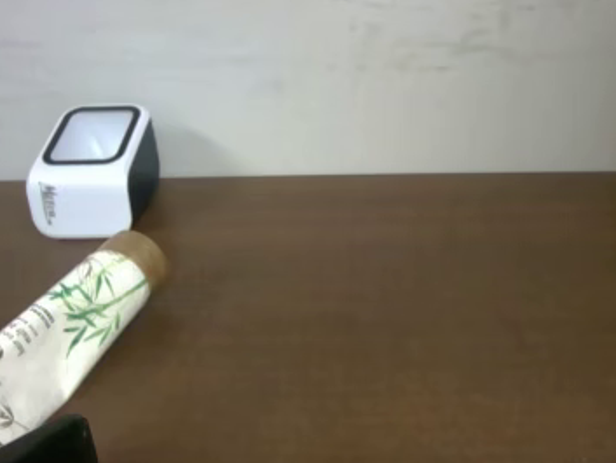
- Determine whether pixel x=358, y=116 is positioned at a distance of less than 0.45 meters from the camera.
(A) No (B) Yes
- A
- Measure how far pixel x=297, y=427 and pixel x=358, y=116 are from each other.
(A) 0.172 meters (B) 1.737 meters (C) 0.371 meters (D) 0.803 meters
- C
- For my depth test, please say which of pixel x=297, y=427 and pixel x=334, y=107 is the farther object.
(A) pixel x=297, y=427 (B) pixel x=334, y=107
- B
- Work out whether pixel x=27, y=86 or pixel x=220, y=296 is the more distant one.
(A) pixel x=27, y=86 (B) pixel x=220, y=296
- A
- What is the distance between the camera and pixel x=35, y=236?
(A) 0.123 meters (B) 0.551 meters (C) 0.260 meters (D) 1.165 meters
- B
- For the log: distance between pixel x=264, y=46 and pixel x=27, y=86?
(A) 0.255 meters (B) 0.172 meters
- A
